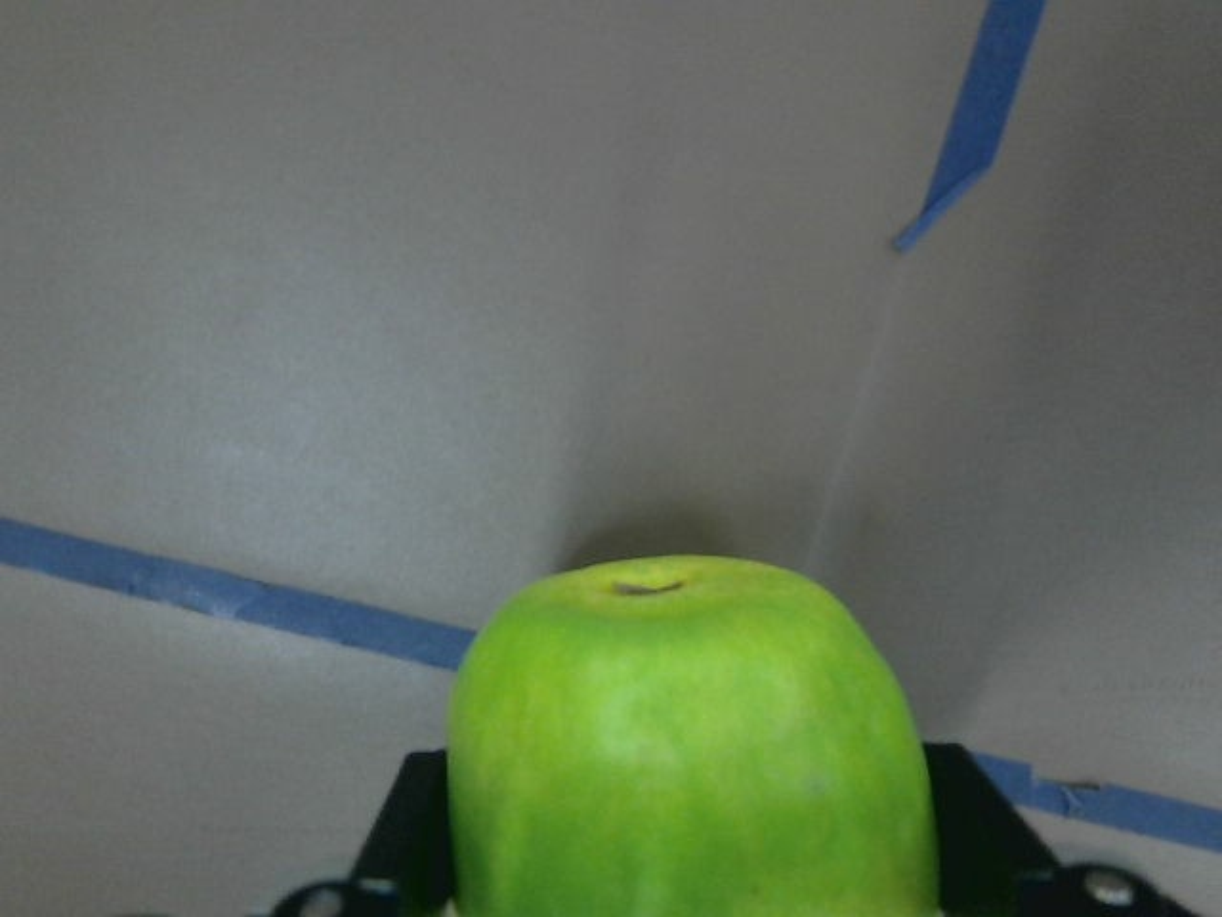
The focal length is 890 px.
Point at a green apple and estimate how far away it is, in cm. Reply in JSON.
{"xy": [684, 740], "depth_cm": 12.8}
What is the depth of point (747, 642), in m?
0.139
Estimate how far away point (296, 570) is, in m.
0.184
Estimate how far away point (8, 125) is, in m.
0.168
